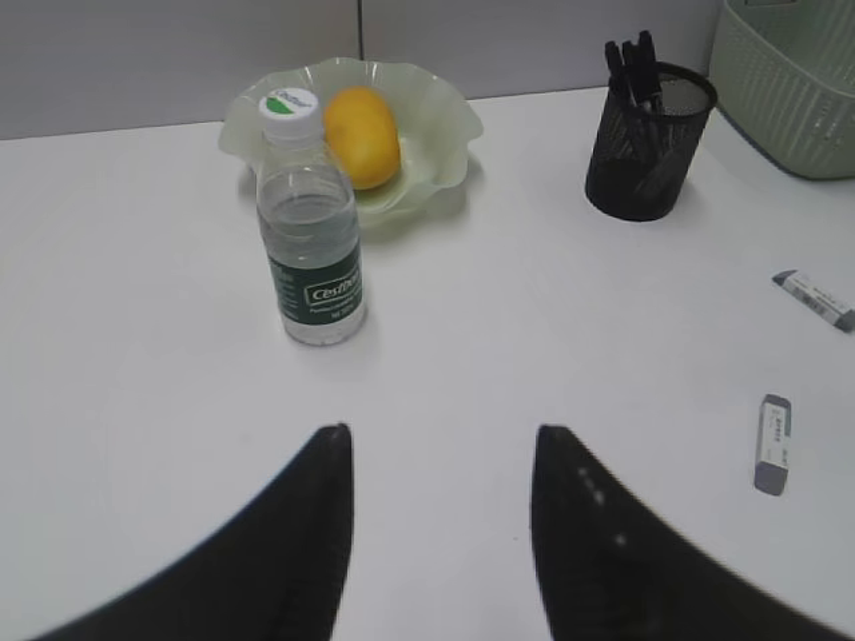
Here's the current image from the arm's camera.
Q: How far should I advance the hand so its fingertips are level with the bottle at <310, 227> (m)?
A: 0.236 meters ahead.
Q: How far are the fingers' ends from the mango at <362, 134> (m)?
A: I'd put it at 0.423 meters.
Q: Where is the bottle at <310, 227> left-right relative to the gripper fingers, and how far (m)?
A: 0.065 meters to the left, approximately.
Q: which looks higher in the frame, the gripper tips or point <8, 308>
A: Point <8, 308> is higher in the frame.
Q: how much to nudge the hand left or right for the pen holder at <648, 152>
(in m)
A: My estimate is 0.156 meters to the right.
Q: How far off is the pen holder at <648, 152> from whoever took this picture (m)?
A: I'd say 0.480 meters.
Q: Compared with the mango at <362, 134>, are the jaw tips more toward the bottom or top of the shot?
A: The jaw tips are closer to the bottom edge than the mango at <362, 134>.
